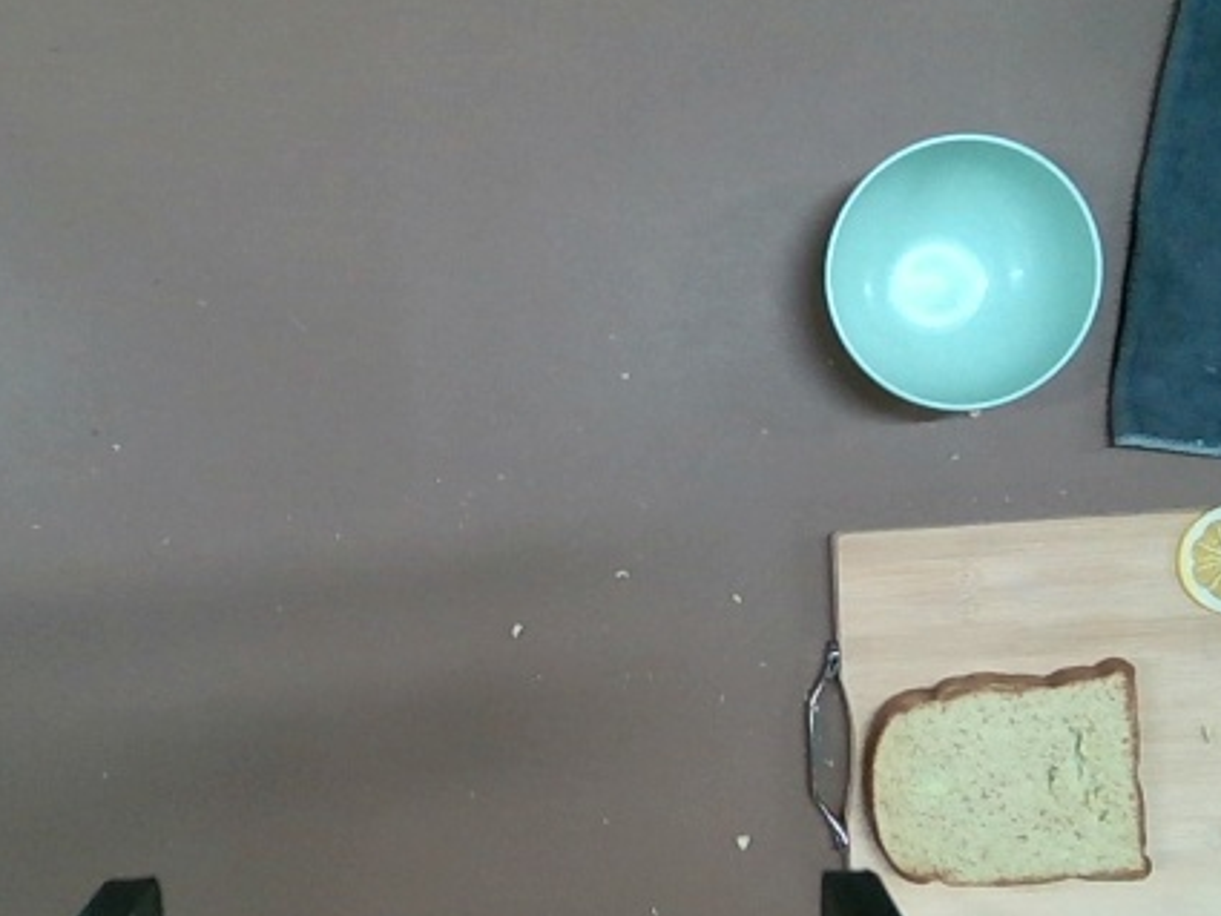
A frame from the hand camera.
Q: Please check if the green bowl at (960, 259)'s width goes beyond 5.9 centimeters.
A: yes
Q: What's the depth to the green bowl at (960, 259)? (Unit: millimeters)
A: 577
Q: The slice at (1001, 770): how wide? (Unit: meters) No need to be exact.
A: 0.14
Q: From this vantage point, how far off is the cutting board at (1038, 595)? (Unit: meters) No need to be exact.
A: 0.59
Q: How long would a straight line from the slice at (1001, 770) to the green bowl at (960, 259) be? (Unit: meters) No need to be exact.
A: 0.27
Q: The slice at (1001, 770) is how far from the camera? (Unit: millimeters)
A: 595
